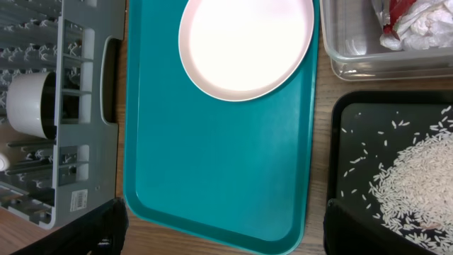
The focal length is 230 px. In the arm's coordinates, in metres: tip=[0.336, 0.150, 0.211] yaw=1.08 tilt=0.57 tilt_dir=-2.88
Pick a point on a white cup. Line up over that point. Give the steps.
White cup: pixel (30, 99)
Spot straight below the gripper: (293, 150)
Error right in the image ≈ -0.377 m
Error up in the image ≈ 0.069 m
Image right, in the arm's axes = (cos(yaw), sin(yaw)) = (cos(1.08), sin(1.08)) = (0.471, 0.882)
Image up, in the arm's axes = (-sin(yaw), cos(yaw)) = (-0.882, 0.471)
Move = error right · image right + error up · image up = -0.377 · (0.471, 0.882) + 0.069 · (-0.882, 0.471) = (-0.238, -0.300) m
Target = tip + move = (0.336, 0.150) + (-0.238, -0.300) = (0.098, -0.150) m
Length of the move = √((-0.238)² + (-0.300)²) = 0.383 m
Lined up to begin with (within 0.02 m)? 0.383 ≥ 0.02, so no
